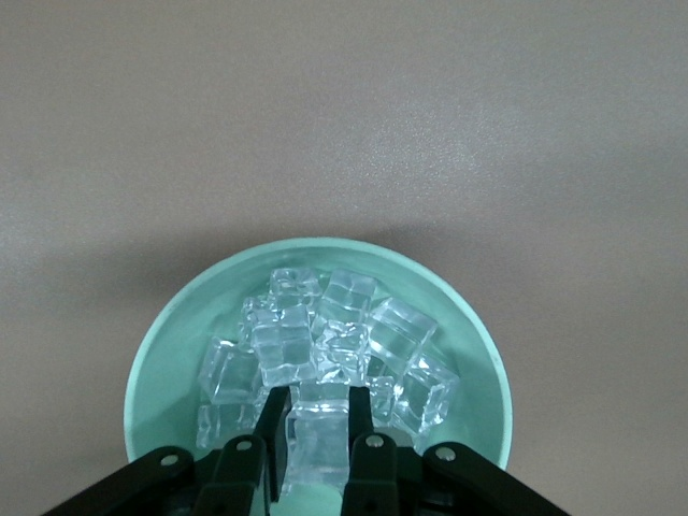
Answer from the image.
Range to pixel 98,57? In inches, please. Leave out the unit.
=> 7.1
10 inches — is the bowl at 172,334 closer than that to the camera?
=> yes
How far into the scene is pixel 23,129, counting from the camera? In inches, please. Leave out the unit.
=> 7.2
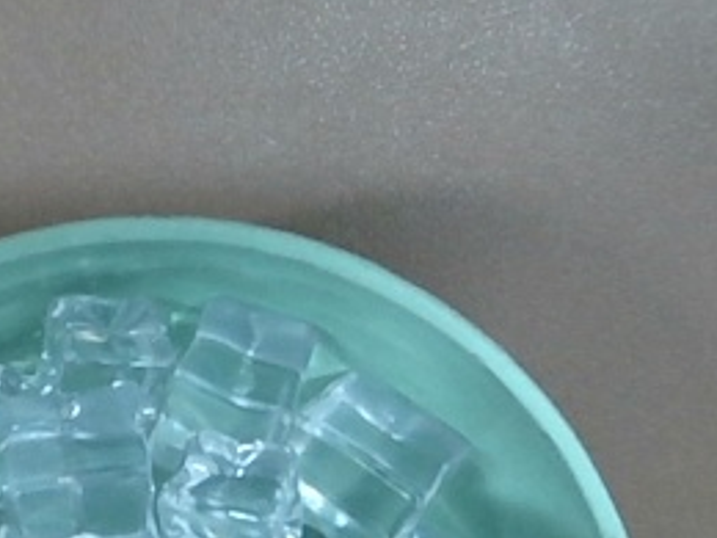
Range to the heaped ice at 186,495? In inches, please. Leave out the unit.
=> 6.3
9.8 inches — is pixel 528,205 closer than that to the camera?
=> yes
How far into the scene is pixel 301,1, counting from the camera? In inches, please. Leave out the unit.
=> 7.4
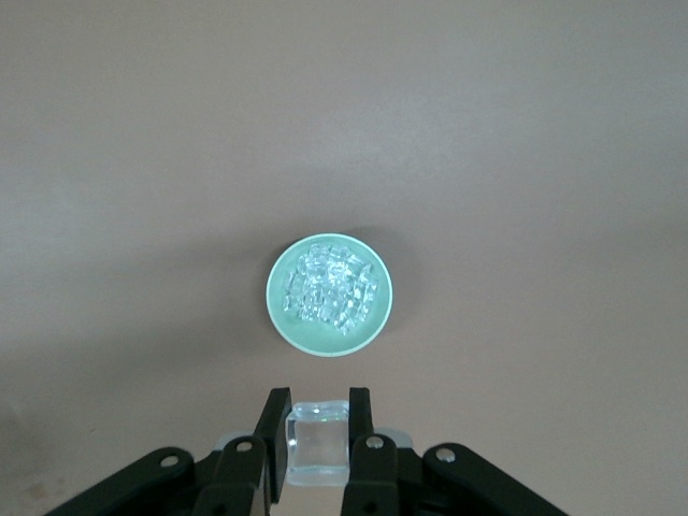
Range to the green bowl at 277,312? In inches, please. Leave out the unit.
=> 17.9
30 inches — is pixel 618,380 closer than that to the camera?
=> yes
How far into the scene is the ice at 328,294, counting from the camera? In inches, please. Leave out the unit.
=> 18.5
